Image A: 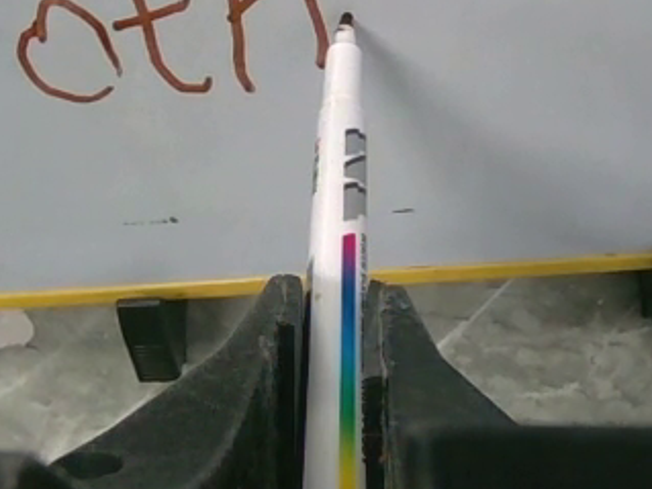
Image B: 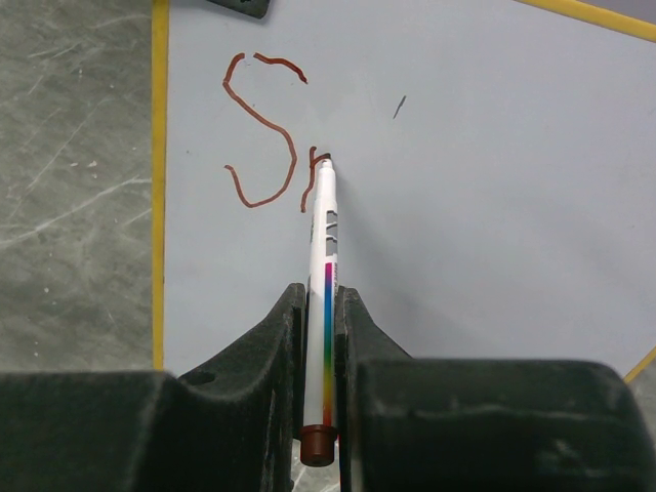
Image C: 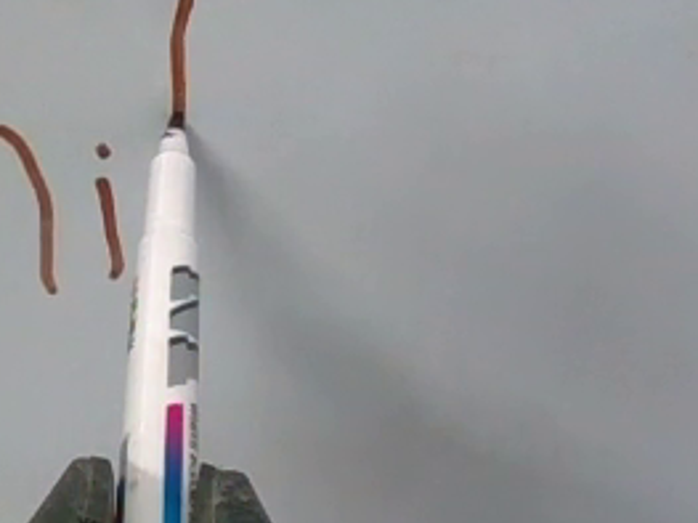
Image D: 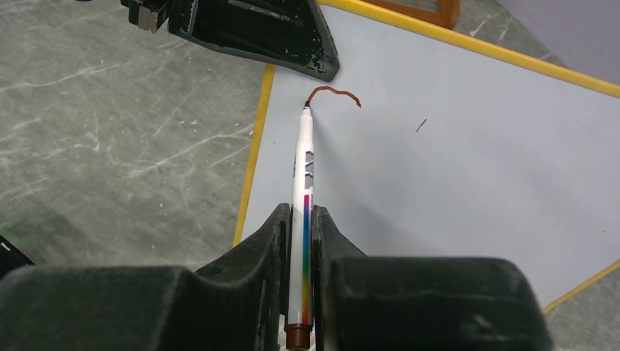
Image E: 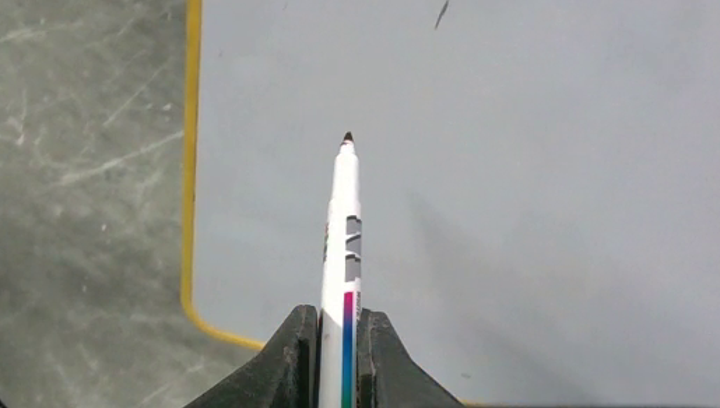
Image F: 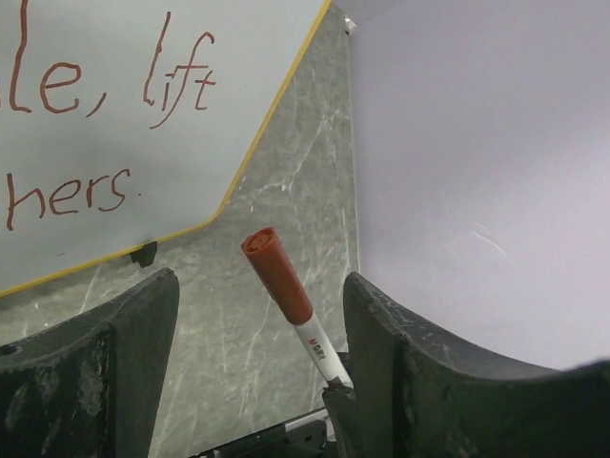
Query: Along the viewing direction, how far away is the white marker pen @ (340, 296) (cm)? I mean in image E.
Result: 14.9 cm, roughly.
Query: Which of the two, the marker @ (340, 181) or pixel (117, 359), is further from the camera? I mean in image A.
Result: Pixel (117, 359) is further.
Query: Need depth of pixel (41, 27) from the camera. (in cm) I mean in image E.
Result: It's 48.2 cm away.
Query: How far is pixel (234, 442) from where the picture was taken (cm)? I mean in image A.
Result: About 8.4 cm from the camera.
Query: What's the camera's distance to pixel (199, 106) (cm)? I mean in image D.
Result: Looks like 38.0 cm.
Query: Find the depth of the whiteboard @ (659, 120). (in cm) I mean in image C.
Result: Looks like 22.3 cm.
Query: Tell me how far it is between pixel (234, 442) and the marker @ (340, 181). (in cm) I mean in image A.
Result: Roughly 8.2 cm.
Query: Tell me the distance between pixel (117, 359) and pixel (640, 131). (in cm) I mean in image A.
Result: Best guess: 17.5 cm.
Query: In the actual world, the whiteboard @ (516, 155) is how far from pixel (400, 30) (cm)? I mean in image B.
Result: Around 8.4 cm, point to point.
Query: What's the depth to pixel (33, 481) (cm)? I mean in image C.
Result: The depth is 25.1 cm.
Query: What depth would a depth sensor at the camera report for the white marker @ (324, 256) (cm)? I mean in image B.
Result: That's 15.6 cm.
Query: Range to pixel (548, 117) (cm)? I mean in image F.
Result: Looks like 62.6 cm.
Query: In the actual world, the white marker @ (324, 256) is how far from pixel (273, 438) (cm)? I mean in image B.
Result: Close to 8.7 cm.
